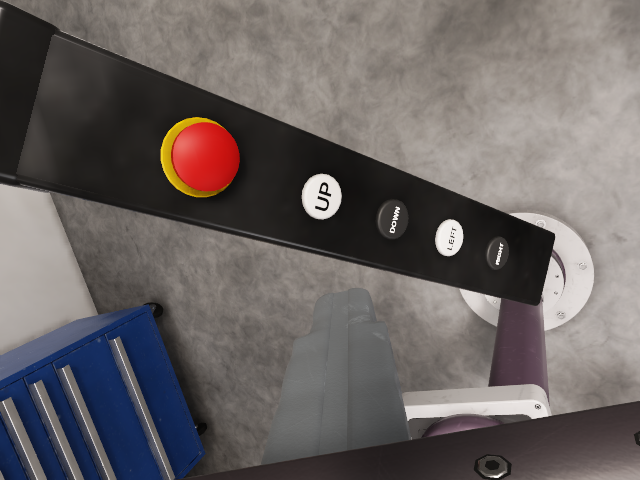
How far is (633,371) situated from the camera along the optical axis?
1292 mm

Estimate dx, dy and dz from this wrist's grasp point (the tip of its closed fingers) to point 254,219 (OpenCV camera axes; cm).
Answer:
(-4.6, -4.2, 5.9)

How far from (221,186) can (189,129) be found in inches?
1.17

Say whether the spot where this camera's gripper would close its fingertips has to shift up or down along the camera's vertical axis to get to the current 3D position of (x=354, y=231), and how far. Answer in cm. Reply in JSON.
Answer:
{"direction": "up", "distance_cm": 3.7}

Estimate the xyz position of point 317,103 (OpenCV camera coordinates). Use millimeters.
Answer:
(-8, -437, 1466)

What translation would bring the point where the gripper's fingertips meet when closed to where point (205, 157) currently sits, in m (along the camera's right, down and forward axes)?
(-0.064, -0.069, 0.028)

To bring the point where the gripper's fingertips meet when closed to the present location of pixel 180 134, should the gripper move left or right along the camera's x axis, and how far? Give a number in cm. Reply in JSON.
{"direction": "left", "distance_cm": 7.4}

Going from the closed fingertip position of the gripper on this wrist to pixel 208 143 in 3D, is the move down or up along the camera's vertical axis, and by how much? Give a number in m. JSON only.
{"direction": "up", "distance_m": 0.076}

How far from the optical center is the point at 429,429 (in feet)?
1.531

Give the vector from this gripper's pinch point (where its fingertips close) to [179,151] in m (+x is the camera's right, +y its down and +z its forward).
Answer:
(-0.074, -0.071, 0.023)

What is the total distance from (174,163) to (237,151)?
31mm

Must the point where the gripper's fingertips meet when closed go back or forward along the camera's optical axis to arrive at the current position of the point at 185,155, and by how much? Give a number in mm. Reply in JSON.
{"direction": "forward", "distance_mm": 24}

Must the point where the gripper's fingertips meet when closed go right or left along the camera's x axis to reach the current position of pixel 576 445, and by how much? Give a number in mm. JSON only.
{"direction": "right", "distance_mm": 23}

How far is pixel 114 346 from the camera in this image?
1.637m

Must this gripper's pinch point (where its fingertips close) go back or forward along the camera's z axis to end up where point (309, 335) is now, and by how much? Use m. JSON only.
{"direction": "back", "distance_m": 0.039}

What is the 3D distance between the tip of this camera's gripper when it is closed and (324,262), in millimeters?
1422

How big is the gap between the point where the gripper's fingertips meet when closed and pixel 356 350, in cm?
5.7

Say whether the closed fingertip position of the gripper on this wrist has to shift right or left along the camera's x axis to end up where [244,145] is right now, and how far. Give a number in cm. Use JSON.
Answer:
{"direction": "left", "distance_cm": 5.0}

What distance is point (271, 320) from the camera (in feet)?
5.785

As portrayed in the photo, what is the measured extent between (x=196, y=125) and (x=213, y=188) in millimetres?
30
